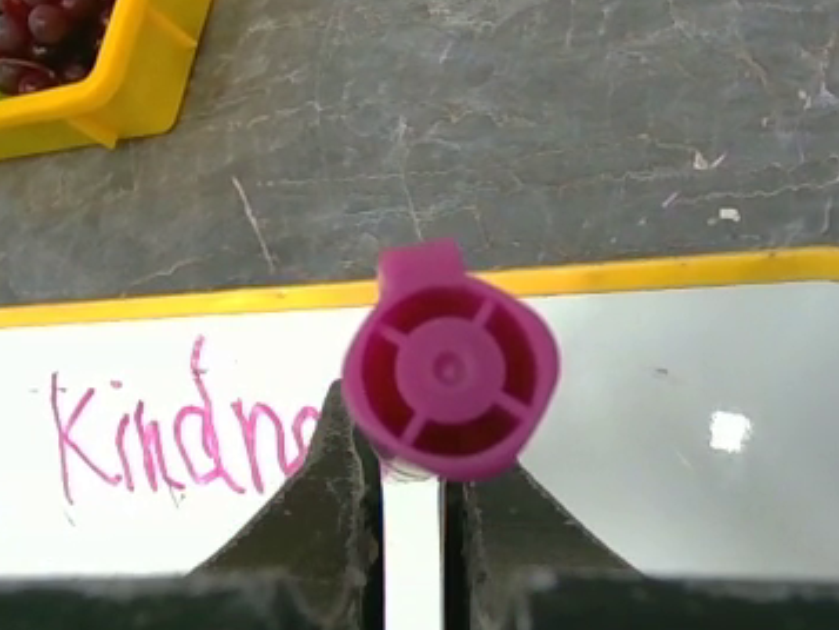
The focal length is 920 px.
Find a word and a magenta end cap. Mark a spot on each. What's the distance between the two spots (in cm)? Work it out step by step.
Word: pixel (139, 452), depth: about 25.4 cm
Magenta end cap: pixel (452, 363), depth: about 8.2 cm
Gap in the image plane: about 9.1 cm
Depth gap = 25.4 - 8.2 = 17.2 cm
Straight-line distance = sqrt(gap in the image plane^2 + depth gap^2) = sqrt(9.1^2 + 17.2^2) = 19.5 cm
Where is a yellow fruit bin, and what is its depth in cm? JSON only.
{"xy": [130, 95], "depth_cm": 48.2}
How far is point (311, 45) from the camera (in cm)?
47.7
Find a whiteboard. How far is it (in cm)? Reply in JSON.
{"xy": [741, 429], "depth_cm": 17.5}
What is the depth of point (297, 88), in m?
0.47
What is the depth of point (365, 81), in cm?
44.6
